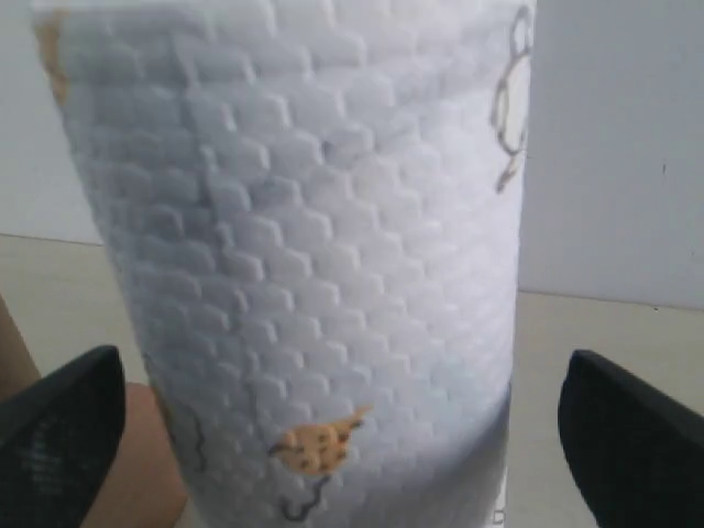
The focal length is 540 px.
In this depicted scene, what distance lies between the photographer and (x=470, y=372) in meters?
0.093

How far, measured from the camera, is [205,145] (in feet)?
0.225

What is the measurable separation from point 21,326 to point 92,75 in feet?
1.430

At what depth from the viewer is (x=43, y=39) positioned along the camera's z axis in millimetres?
74

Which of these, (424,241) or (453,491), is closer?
(424,241)

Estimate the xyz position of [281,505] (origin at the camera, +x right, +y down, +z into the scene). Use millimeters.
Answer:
(-12, 47, 98)

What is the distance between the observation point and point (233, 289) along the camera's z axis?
78mm

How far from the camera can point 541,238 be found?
0.367 m

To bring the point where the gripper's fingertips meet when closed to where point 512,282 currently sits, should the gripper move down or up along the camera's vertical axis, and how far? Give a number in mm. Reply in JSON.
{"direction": "up", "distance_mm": 25}

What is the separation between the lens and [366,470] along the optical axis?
9.4cm

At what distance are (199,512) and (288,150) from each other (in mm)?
87

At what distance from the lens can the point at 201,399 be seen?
92 millimetres

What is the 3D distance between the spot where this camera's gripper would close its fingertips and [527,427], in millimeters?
210

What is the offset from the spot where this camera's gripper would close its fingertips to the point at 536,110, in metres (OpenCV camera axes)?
(0.111, -0.110, 0.204)

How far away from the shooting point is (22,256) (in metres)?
0.530

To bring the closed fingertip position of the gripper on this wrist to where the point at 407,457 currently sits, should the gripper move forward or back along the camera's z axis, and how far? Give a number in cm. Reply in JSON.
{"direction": "back", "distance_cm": 2.5}

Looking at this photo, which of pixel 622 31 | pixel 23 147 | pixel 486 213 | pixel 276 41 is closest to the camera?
pixel 276 41

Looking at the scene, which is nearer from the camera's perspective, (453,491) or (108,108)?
(108,108)

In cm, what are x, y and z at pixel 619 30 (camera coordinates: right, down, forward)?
(14.2, -11.1, 28.8)

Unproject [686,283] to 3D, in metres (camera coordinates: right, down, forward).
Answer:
(0.215, 0.026, 0.350)

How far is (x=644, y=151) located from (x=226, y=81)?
31.4 cm

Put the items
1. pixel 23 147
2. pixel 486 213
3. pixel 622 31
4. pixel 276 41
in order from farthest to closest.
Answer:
pixel 23 147 → pixel 622 31 → pixel 486 213 → pixel 276 41

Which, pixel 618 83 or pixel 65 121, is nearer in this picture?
pixel 65 121

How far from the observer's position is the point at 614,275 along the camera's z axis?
36.4 cm

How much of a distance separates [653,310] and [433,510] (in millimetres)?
317

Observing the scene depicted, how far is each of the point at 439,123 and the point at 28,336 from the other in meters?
0.441

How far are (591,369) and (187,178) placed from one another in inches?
3.38
